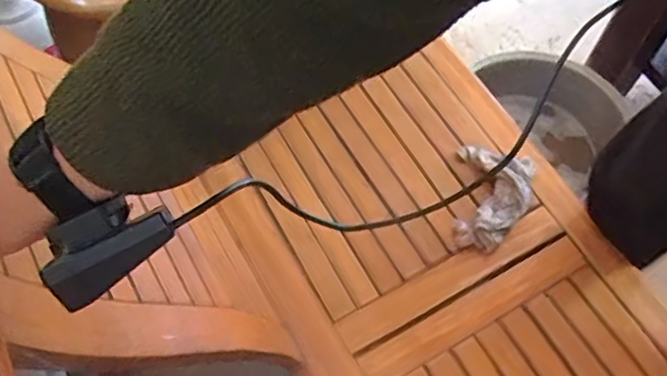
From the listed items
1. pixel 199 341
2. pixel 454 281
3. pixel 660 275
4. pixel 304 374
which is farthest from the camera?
pixel 660 275

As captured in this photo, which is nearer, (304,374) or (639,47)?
(304,374)

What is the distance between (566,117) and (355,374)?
0.89 m

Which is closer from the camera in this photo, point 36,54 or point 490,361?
point 36,54

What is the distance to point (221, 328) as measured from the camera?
2.177 ft

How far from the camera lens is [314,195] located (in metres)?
1.01

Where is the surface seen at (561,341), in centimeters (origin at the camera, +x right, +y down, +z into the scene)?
(33.2, 22.3, 91.7)

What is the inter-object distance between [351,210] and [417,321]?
22.0cm

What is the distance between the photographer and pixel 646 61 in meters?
1.43

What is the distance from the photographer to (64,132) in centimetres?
31.4

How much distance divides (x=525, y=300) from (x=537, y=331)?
0.05 m

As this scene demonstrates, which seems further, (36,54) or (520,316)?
(520,316)

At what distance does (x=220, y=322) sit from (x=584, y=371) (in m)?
0.55

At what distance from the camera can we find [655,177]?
78.9cm

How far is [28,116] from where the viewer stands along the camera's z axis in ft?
2.25

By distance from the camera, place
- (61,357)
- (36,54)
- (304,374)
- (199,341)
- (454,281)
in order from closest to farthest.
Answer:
1. (61,357)
2. (199,341)
3. (36,54)
4. (304,374)
5. (454,281)

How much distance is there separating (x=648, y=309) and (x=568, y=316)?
127mm

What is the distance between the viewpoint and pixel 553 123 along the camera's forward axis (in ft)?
4.84

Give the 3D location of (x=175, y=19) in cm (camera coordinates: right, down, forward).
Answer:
(-7.2, -7.7, 28.7)

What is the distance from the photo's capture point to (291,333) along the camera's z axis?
0.85 meters

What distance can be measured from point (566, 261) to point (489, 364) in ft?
0.65

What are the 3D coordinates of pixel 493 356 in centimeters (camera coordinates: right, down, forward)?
(22.9, 24.2, 90.6)

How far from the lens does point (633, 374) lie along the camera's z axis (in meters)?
0.90
